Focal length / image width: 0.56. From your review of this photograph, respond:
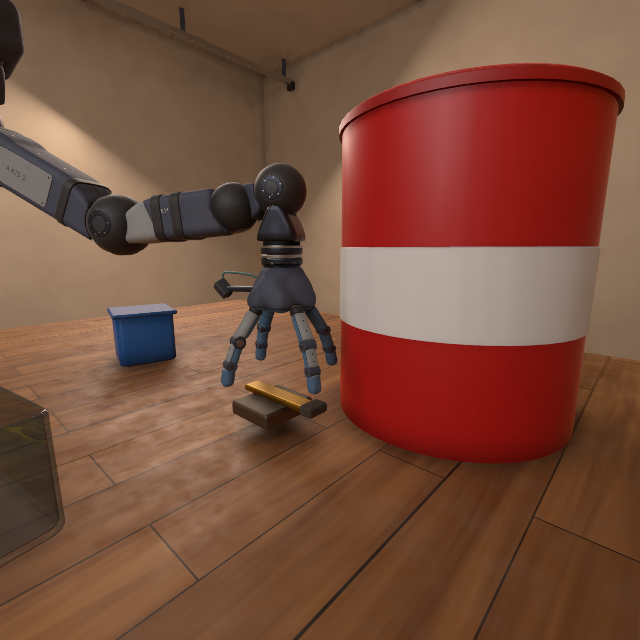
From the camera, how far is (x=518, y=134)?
379 mm

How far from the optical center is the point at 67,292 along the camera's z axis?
8.414 ft

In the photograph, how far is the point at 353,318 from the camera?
52.4cm

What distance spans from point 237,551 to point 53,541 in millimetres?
170

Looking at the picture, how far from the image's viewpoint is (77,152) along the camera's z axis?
2503 millimetres

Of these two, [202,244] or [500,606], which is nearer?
[500,606]

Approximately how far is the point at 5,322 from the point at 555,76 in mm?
2994

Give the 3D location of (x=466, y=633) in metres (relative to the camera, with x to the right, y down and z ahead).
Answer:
(0.101, 0.216, 0.253)

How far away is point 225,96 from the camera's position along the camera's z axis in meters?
3.25

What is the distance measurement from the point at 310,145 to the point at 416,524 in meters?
3.38

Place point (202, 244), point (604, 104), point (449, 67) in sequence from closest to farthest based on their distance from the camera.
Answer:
1. point (604, 104)
2. point (449, 67)
3. point (202, 244)

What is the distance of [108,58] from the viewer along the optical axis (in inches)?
101.02

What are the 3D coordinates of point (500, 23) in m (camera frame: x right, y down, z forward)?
(1.055, -1.734, 2.147)

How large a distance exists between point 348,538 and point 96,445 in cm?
36.5

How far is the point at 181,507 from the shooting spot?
0.38 metres

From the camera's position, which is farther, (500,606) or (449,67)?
(449,67)

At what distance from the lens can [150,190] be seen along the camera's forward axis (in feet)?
9.47

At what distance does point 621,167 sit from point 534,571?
2.31 meters

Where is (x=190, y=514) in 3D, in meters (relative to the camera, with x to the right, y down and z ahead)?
(-0.129, 0.194, 0.366)

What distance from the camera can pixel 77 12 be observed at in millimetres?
2406

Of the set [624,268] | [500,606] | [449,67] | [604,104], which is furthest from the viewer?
[449,67]

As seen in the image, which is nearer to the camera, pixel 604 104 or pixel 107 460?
pixel 604 104

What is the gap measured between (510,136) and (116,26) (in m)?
3.31
